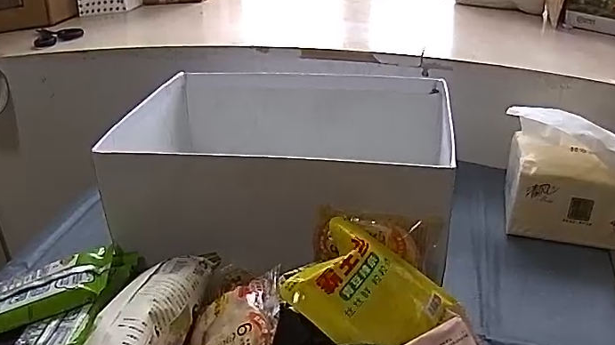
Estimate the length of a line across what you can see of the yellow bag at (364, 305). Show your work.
Physical size ≈ 7.7 cm
Edges: (335, 342), (403, 259)
Apparent size = √((403 − 335)² + (342 − 259)²) = 107 px
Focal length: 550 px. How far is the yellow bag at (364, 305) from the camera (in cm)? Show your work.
Depth = focal length × physical size / apparent size = 550 × 7.7 / 107 = 39.6 cm
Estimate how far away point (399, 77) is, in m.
0.540
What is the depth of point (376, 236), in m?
0.393
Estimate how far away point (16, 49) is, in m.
0.757
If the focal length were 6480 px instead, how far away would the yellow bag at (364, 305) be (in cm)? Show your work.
Depth = focal length × physical size / apparent size = 6480 × 7.7 / 107 = 466.3 cm
